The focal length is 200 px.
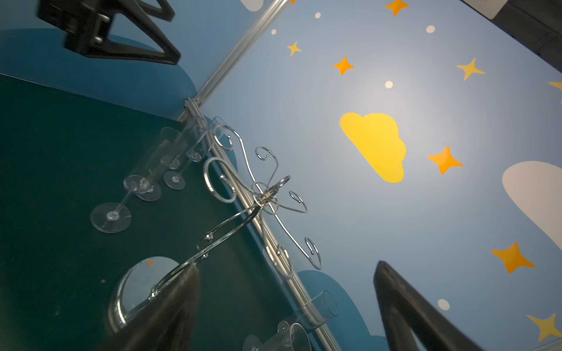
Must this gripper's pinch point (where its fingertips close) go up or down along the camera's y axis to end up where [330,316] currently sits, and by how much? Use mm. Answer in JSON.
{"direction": "down", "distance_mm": 247}

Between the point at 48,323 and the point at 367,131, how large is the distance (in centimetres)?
75.0

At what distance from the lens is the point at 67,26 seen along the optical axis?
0.166 m

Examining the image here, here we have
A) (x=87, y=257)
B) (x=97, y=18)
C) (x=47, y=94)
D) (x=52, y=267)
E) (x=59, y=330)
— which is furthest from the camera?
(x=47, y=94)

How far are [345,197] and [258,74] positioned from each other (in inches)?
21.93

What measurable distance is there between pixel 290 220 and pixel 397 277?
2.139 ft

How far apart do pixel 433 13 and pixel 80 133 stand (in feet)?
3.259

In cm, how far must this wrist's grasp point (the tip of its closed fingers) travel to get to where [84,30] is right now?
23.8

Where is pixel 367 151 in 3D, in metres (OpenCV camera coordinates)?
(0.266, -0.026, 0.619)

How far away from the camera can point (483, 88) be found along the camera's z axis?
0.511m

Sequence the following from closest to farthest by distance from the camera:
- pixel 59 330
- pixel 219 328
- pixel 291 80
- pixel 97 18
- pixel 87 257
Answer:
1. pixel 97 18
2. pixel 59 330
3. pixel 87 257
4. pixel 219 328
5. pixel 291 80

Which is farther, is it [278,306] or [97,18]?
[278,306]

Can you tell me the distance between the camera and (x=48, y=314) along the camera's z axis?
0.286 m

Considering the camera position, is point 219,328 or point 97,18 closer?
point 97,18

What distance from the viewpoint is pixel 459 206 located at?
523 millimetres

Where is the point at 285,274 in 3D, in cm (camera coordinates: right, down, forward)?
(1.2, 35.5, 65.9)

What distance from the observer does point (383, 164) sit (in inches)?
23.55

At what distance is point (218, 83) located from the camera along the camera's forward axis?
2.870 feet

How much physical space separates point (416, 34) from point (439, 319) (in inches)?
28.91

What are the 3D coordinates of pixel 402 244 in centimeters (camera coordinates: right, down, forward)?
(34.7, 22.7, 57.0)

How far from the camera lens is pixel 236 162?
32.36 inches

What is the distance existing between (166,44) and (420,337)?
10.49 inches

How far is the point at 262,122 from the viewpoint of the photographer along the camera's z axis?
0.782m

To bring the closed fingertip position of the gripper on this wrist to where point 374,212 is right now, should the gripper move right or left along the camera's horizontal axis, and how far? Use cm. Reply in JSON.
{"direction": "right", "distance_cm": 28.3}

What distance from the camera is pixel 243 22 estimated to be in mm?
761

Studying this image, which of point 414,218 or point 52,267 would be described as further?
point 414,218

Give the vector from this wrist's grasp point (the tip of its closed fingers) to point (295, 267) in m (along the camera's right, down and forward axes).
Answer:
(0.047, 0.302, 0.600)
